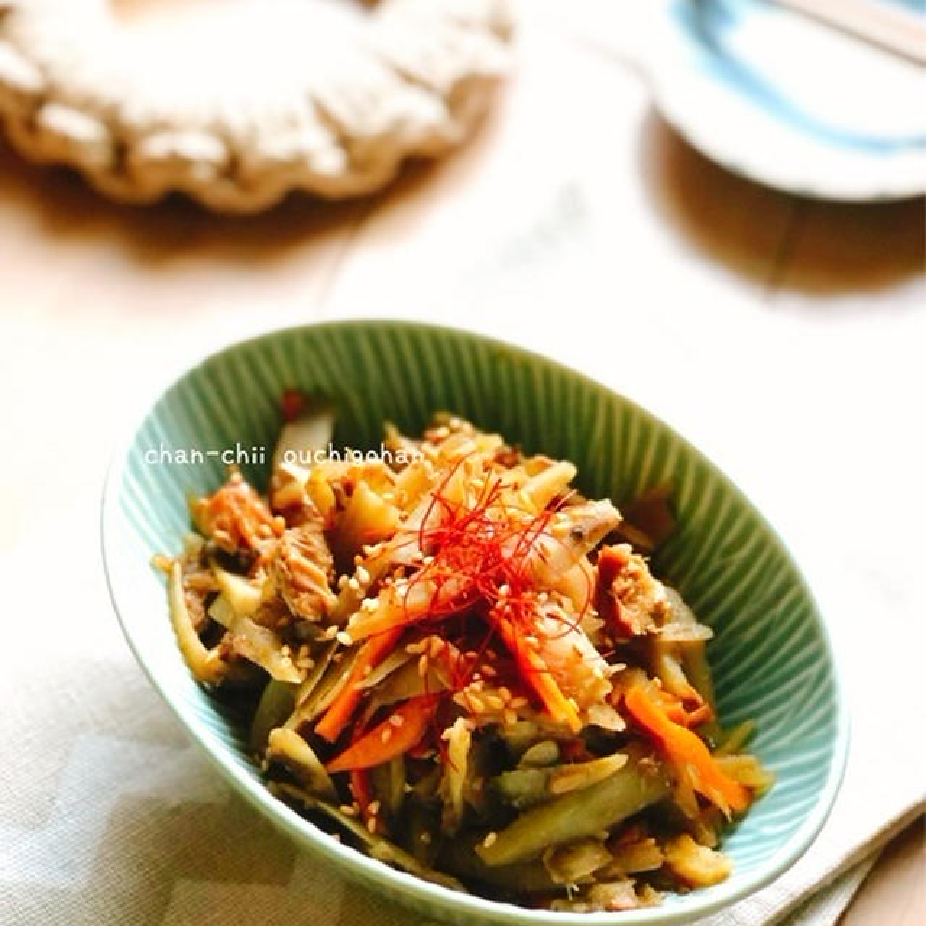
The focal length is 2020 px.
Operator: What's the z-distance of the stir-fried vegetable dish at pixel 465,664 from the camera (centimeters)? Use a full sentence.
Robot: The stir-fried vegetable dish at pixel 465,664 has a depth from the camera of 36.2 centimeters.
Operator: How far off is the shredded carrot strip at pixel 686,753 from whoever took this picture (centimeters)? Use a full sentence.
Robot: The range from the camera to the shredded carrot strip at pixel 686,753 is 36.7 centimeters.
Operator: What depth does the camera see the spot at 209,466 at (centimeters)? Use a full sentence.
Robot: The spot at 209,466 has a depth from the camera of 41.8 centimeters.
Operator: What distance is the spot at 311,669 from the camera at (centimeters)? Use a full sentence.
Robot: Looking through the camera, the spot at 311,669 is about 37.3 centimeters away.
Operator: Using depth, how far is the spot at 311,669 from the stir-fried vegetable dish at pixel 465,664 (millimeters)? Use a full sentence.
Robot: The direct distance between the spot at 311,669 and the stir-fried vegetable dish at pixel 465,664 works out to 30 millimeters.
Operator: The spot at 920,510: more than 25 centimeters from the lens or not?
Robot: Yes.
